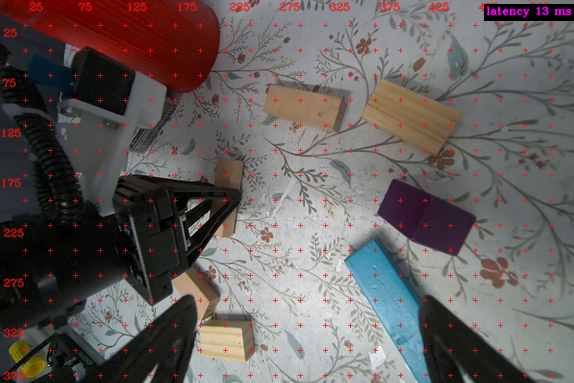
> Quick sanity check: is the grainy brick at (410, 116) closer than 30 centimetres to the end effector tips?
yes
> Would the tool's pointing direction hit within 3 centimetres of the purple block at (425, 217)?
no
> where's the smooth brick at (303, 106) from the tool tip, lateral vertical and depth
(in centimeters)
left by 0.1 centimetres; up by 5.2 centimetres; forward by 14.0 centimetres
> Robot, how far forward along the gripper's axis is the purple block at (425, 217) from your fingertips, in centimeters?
about 5.0 centimetres
